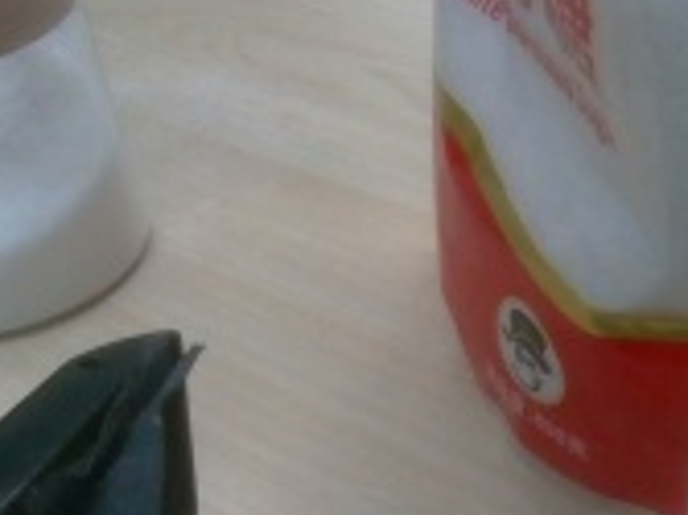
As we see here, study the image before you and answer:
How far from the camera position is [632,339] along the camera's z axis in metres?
0.142

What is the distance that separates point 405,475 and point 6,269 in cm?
11.8

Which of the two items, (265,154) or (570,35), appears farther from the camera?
(265,154)

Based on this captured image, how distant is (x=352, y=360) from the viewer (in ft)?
0.767

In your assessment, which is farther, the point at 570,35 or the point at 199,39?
the point at 199,39

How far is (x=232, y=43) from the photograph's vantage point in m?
0.396

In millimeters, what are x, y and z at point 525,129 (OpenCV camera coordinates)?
(32, -22, 155)

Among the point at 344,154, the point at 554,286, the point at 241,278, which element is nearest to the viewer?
the point at 554,286

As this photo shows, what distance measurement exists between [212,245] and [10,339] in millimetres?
63

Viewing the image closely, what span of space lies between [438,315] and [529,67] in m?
0.104

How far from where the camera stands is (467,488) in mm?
196

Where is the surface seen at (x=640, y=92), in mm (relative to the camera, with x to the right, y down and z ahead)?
(40, -22, 119)

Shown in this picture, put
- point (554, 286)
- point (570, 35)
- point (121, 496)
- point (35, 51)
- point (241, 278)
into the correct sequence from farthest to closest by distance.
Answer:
1. point (241, 278)
2. point (35, 51)
3. point (554, 286)
4. point (570, 35)
5. point (121, 496)

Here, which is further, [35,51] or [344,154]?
[344,154]

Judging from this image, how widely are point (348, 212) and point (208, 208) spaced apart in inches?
1.82

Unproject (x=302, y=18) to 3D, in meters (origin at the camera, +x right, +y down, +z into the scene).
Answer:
(-0.017, -0.105, 0.409)

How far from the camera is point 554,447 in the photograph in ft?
0.587

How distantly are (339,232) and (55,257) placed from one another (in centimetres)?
8.1

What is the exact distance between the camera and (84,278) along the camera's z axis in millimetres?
255

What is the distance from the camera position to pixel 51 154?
235mm

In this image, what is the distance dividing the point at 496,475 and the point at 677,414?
6.0 centimetres

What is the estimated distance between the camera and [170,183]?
0.312 metres

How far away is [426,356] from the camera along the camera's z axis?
9.10 inches
